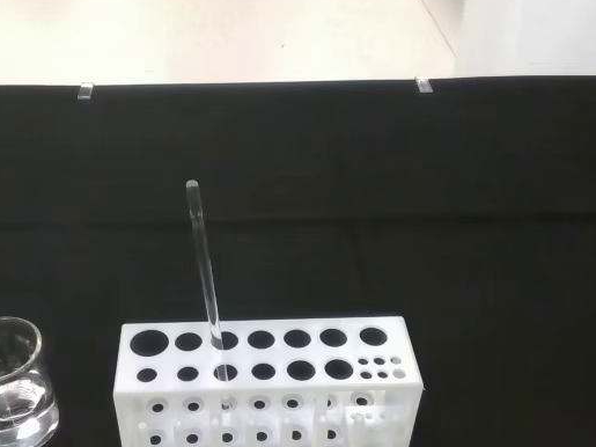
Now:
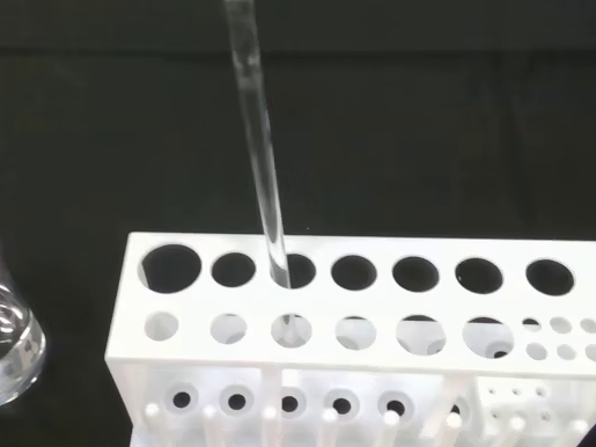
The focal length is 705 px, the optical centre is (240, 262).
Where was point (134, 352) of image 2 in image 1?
[131, 389]
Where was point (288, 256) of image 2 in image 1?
[222, 333]
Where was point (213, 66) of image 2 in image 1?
[164, 231]
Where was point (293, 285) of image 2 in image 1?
[225, 348]
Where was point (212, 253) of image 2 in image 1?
[175, 333]
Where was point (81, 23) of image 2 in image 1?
[68, 206]
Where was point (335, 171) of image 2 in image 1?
[250, 295]
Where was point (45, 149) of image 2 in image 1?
[48, 289]
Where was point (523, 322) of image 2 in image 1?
[358, 360]
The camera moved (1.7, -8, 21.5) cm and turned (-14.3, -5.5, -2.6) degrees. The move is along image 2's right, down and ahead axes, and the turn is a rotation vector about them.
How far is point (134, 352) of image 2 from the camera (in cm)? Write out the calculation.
Match in image 1: (131, 389)
Lens distortion: small
With the camera's turn undone = (131, 389) rotated by (14.3, 5.5, 2.6) degrees = (199, 208)
Disparity in y = 208 − 352 = -144 px
Pixels from centre = 208 − 262 = -54 px
Depth = (focal length × move down − pixels from centre × move ahead) ÷ disparity = (705 × (-8) − (-54) × 21.5) ÷ (-144) = (-5640 − (-1161)) ÷ (-144) = -4479 ÷ (-144) = 31.1 cm
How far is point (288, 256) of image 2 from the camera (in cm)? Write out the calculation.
Match in image 1: (222, 333)
Lens distortion: small
With the camera's turn undone = (222, 333) rotated by (14.3, 5.5, 2.6) degrees = (291, 157)
Disparity in y = 157 − 256 = -99 px
Pixels from centre = 157 − 262 = -105 px
Depth = (focal length × move down − pixels from centre × move ahead) ÷ disparity = (705 × (-8) − (-105) × 21.5) ÷ (-99) = (-5640 − (-2257.5)) ÷ (-99) = -3382.5 ÷ (-99) = 34.2 cm
